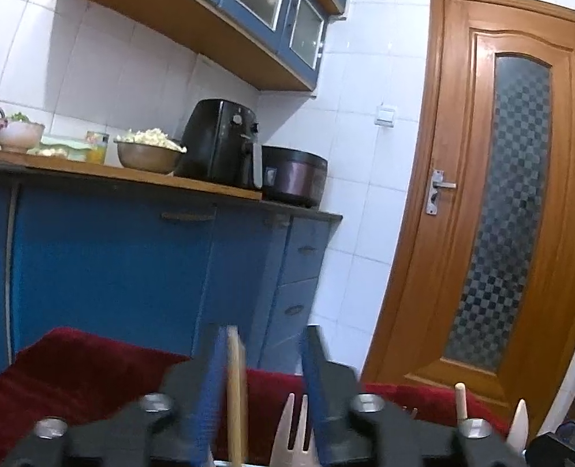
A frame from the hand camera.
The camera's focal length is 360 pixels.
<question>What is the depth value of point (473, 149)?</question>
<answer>around 1245 millimetres</answer>
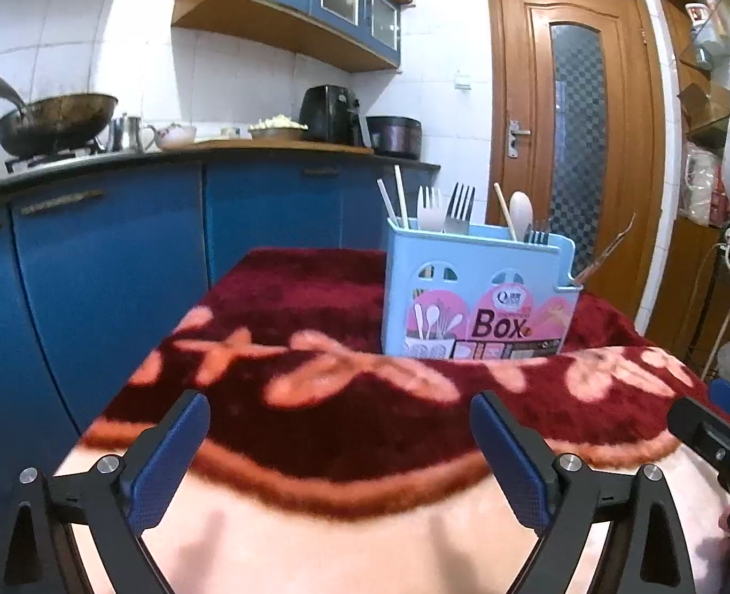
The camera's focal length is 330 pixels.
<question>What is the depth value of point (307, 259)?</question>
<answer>around 512 millimetres</answer>
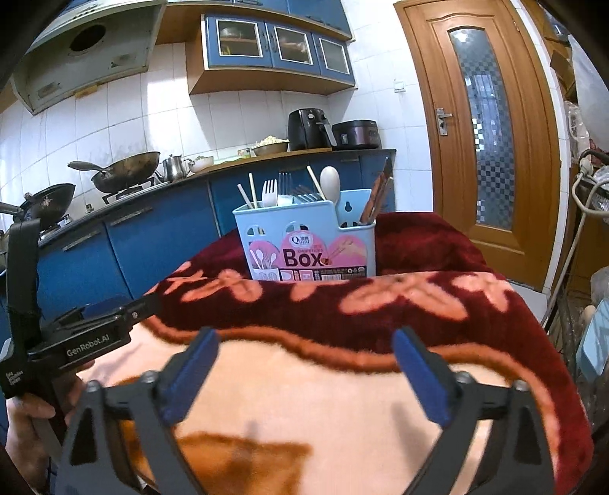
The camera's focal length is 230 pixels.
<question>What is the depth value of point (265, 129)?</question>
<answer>around 1306 millimetres</answer>
